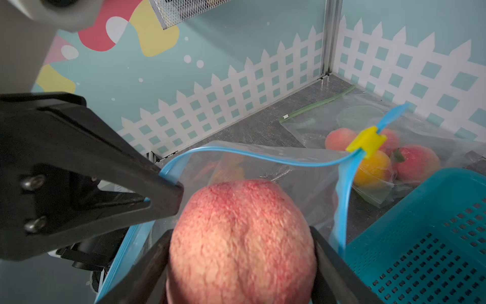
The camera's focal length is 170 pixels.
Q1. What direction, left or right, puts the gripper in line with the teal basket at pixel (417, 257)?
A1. Right.

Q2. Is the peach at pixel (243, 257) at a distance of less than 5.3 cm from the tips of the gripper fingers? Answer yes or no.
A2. Yes.

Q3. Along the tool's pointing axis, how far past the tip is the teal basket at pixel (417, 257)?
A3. About 113 mm.

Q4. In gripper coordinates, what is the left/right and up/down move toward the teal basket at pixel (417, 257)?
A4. Right 288 mm, down 184 mm.

